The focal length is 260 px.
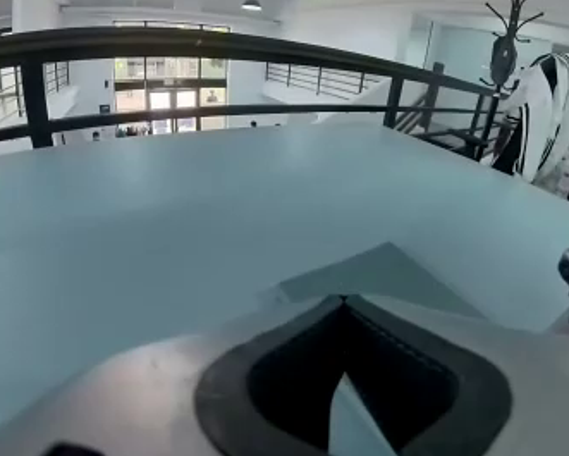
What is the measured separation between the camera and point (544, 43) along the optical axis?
7.227 ft

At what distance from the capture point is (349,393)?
0.18 metres

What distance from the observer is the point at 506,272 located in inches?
10.38

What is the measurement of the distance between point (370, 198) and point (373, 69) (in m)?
0.86

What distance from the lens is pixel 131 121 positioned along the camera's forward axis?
66.1 cm

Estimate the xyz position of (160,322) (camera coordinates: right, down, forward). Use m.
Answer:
(-0.107, 0.083, 0.223)

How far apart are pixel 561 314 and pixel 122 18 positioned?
756.1cm

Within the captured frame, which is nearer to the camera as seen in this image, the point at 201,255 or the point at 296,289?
the point at 296,289

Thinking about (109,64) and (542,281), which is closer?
(542,281)

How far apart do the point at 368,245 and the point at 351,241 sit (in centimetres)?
2.2

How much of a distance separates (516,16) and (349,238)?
1.74 m

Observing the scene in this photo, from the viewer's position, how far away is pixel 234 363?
0.07 metres

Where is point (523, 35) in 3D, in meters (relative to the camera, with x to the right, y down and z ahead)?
(3.847, -2.995, 2.302)

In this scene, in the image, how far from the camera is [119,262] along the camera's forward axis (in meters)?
0.27

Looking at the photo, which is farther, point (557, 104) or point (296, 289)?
point (557, 104)

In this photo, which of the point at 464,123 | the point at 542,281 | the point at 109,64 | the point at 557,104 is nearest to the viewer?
the point at 542,281

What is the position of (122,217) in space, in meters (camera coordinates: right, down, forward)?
(-0.218, -0.006, 0.338)

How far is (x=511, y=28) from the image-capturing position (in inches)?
32.07

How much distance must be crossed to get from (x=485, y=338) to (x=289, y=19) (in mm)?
7406

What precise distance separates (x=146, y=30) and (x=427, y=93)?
14.297ft

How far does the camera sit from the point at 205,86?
6.39 meters

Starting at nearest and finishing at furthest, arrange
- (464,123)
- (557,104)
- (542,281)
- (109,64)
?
(542,281)
(557,104)
(464,123)
(109,64)

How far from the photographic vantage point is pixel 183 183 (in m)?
0.43
